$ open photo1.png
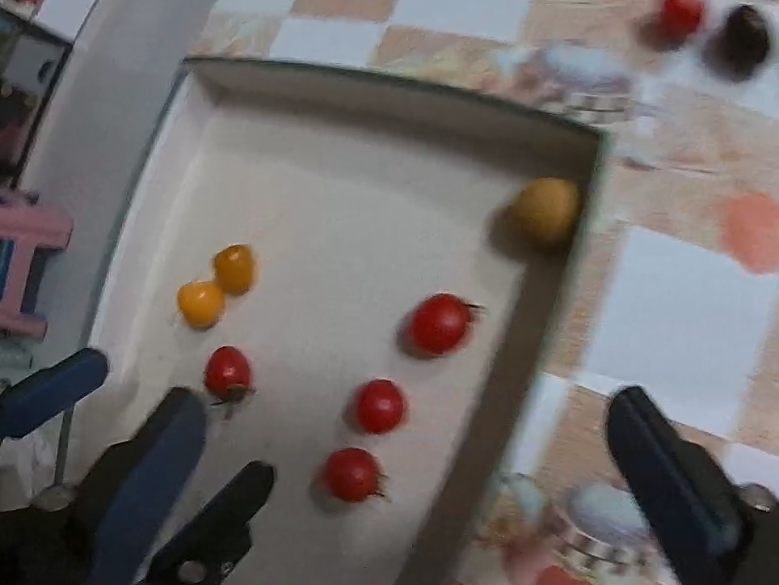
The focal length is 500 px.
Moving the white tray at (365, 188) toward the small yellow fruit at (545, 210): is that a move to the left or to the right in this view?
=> right
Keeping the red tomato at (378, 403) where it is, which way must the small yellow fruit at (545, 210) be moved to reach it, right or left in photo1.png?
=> left
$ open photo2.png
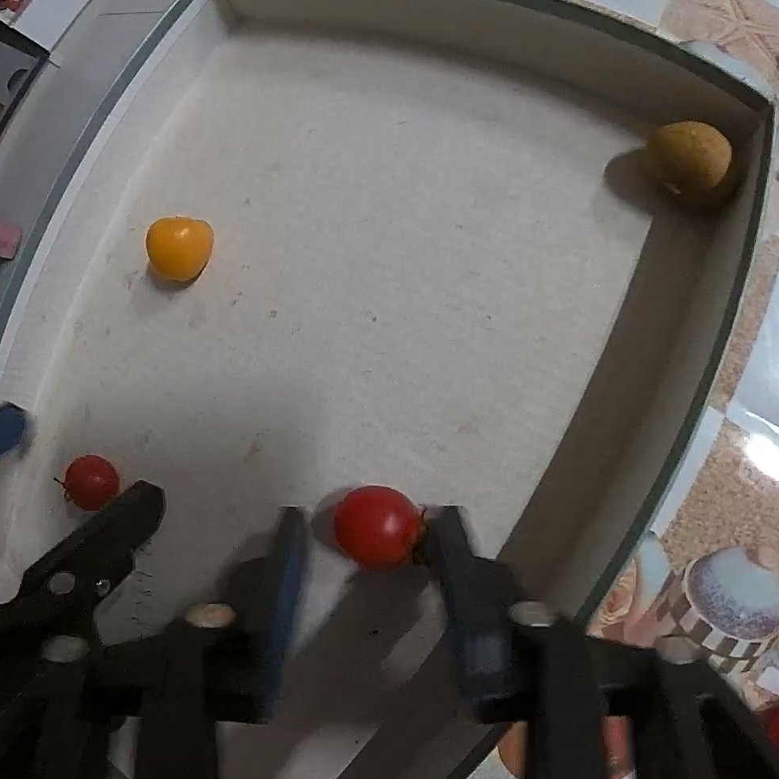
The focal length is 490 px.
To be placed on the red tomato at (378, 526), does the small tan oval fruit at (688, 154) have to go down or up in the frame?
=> down
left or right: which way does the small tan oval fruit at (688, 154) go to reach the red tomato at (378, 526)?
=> left
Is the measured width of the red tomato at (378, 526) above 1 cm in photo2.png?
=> yes
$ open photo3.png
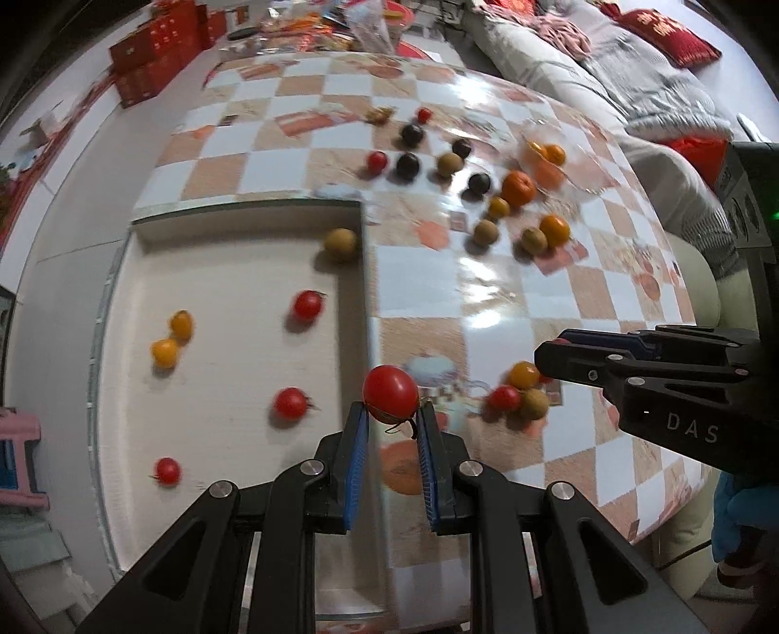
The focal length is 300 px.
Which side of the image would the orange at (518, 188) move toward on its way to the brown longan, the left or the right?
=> left
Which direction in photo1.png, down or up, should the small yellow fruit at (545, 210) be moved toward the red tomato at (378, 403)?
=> down
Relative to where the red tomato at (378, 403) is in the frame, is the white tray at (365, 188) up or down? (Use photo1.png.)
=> up
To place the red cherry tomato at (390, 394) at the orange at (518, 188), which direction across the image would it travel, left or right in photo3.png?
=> right
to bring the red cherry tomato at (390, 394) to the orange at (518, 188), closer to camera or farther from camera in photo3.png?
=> farther
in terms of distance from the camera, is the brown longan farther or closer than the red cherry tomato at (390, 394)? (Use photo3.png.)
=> farther
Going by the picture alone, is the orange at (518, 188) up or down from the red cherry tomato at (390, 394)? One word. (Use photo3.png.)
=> up
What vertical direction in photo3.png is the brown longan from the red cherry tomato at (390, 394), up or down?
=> up
